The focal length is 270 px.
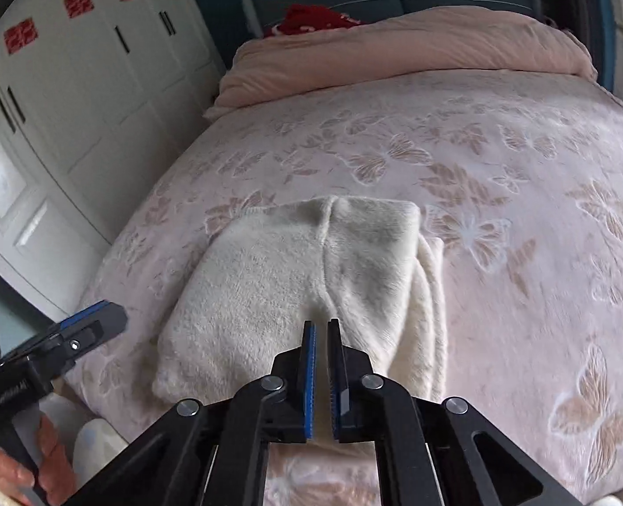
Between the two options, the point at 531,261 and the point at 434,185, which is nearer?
the point at 531,261

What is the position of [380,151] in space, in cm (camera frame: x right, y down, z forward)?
(13.6, -20.2, 49.7)

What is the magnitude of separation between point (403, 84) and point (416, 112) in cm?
24.0

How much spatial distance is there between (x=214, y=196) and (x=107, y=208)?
0.930 metres

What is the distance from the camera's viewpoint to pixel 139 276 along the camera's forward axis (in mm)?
507

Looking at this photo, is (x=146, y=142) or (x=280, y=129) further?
(x=146, y=142)

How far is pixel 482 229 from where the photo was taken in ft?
1.022

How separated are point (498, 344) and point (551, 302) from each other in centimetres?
9.0

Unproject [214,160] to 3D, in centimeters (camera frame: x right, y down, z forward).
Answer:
(-28.6, -27.4, 72.8)

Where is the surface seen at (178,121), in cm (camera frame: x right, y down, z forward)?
(-85.7, -84.5, 143.5)

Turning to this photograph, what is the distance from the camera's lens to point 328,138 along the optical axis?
0.592 metres

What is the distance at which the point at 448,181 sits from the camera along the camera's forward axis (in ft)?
1.271

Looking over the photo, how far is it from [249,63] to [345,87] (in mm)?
465

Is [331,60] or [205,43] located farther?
[205,43]

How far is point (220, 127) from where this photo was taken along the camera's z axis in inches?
36.33

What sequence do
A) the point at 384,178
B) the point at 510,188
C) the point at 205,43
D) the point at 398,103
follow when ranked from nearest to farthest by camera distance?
the point at 510,188 < the point at 384,178 < the point at 398,103 < the point at 205,43

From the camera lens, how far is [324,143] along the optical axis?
0.581 m

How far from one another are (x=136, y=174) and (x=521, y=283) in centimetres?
161.3

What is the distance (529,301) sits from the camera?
23.1cm

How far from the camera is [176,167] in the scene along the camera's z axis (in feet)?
2.683

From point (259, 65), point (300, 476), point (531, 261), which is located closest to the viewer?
point (300, 476)

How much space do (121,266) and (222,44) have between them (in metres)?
1.902

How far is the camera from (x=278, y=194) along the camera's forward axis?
0.504 m
